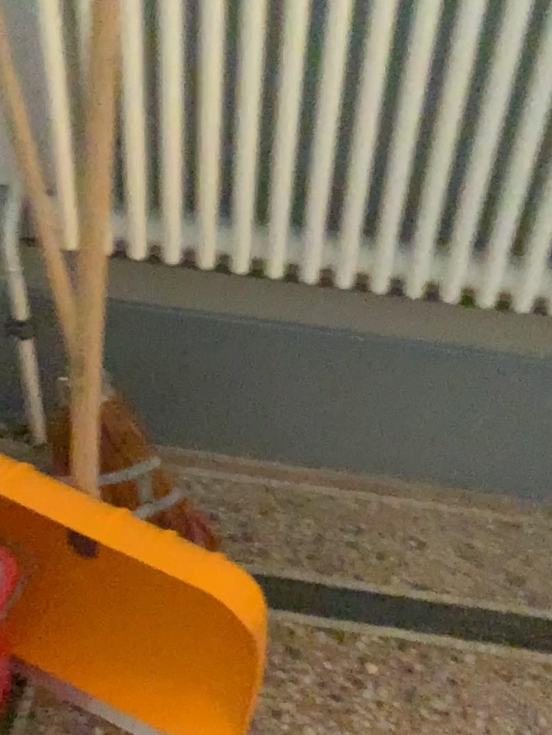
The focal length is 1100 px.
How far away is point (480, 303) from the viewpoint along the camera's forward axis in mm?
1459

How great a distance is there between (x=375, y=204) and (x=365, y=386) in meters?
0.38

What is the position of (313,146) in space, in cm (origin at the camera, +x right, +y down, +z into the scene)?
(4, -26, 132)

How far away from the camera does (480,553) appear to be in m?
1.67

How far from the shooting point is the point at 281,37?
4.03 feet

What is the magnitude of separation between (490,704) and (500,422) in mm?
408

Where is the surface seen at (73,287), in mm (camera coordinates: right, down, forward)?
(-216, -85, 1174)

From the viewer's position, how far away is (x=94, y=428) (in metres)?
1.31

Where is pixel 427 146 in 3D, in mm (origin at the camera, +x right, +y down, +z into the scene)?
(180, -261, 1312)

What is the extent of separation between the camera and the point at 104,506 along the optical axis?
1.30 metres

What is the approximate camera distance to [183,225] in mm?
1399

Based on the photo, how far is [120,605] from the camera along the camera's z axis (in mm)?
1439

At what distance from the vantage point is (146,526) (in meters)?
1.28

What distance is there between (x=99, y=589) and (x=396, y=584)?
1.47 feet

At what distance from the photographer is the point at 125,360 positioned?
168 centimetres
